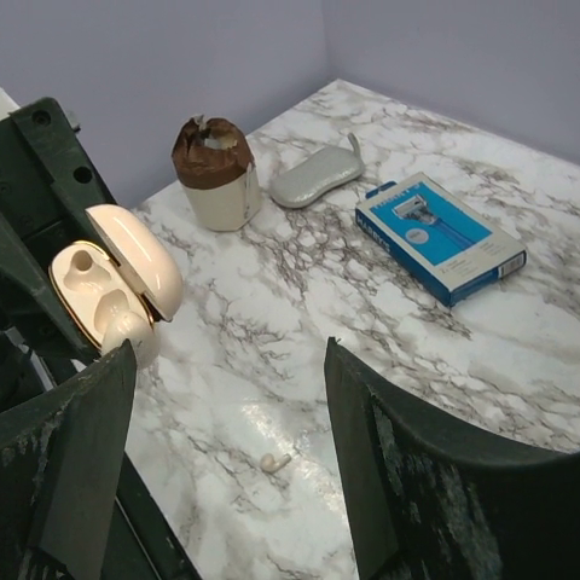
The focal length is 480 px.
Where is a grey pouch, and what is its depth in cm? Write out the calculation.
Pixel: (330, 168)
Edges: (273, 200), (359, 151)
Size in pixels = √((359 - 273)² + (200 - 151)²) = 99 px
Real size ≈ 16.3 cm
Distance = focal length × real size / size in pixels = 480 × 16.3 / 99 = 79.0 cm
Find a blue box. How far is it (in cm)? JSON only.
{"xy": [447, 247], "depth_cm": 58.3}
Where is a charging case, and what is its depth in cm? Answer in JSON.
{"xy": [117, 296], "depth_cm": 16.7}
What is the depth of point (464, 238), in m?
0.585
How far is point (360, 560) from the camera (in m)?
0.103
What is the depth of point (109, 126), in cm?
75.7
